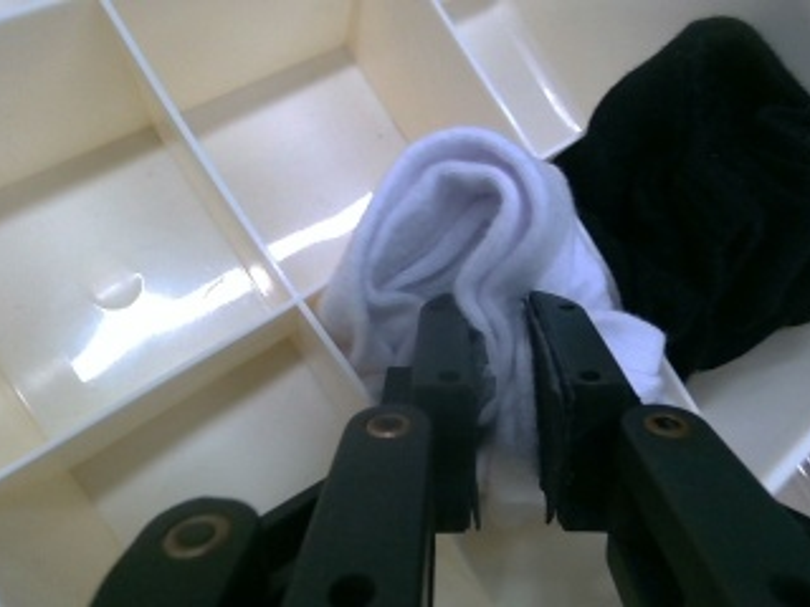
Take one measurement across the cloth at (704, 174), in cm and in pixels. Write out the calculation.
Physical size ≈ 6.3 cm
Edge pixels: (648, 62), (780, 325)
Size in the image = √((780 - 648)² + (325 - 62)²) = 294 px
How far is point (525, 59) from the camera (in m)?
0.173
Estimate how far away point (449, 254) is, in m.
0.084
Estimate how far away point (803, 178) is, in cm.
10.4
